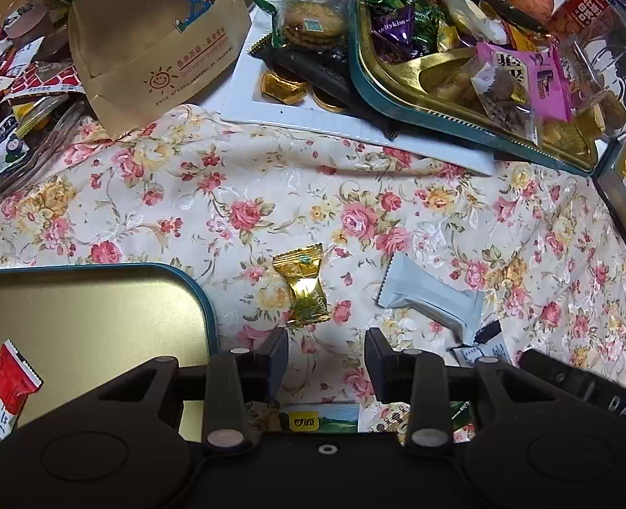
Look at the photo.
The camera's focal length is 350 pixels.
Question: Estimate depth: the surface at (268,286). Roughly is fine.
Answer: Roughly 23 cm

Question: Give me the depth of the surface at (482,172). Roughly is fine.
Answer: Roughly 26 cm

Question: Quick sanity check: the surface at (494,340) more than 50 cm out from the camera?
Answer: No

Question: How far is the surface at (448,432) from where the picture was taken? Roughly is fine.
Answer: Roughly 6 cm

